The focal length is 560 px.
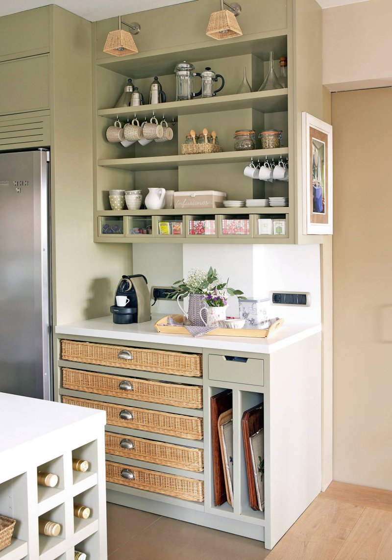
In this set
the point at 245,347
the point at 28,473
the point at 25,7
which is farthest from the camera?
the point at 25,7

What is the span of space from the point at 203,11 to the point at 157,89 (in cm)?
49

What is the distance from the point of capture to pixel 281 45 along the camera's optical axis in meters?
2.86

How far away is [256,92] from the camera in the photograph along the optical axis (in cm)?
279

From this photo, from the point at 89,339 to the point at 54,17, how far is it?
1718 millimetres

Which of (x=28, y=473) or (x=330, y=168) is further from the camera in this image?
(x=330, y=168)

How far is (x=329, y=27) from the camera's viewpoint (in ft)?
9.86

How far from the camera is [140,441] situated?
2824mm

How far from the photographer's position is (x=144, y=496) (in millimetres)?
2846

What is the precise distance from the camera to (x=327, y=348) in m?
3.15

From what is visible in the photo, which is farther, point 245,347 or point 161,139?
point 161,139

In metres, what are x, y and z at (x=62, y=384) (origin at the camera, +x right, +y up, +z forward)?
(-0.74, -0.58, 3.11)

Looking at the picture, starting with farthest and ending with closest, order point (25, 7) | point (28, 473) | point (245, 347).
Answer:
1. point (25, 7)
2. point (245, 347)
3. point (28, 473)

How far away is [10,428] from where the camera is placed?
166 centimetres

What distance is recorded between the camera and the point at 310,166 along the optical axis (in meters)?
2.82

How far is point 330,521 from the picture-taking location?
9.16ft

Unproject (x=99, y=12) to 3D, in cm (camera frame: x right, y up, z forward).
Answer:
(-53, 146, 308)

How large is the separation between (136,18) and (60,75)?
535 millimetres

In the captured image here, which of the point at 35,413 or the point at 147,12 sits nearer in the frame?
the point at 35,413

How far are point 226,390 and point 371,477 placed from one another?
1084mm

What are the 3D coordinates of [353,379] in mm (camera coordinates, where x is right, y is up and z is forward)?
(894, -565, 3195)

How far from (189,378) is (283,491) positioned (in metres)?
0.68

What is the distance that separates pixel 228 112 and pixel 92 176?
87 centimetres
